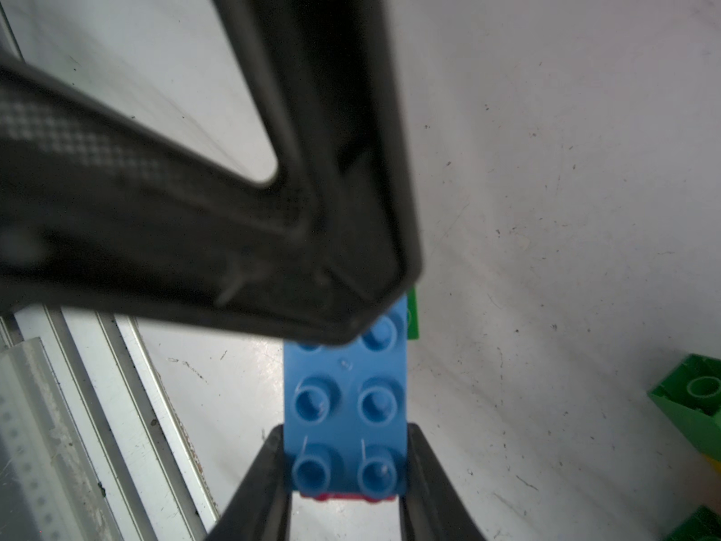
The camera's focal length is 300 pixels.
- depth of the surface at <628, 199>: 17.8 cm
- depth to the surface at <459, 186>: 17.8 cm
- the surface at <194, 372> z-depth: 17.6 cm
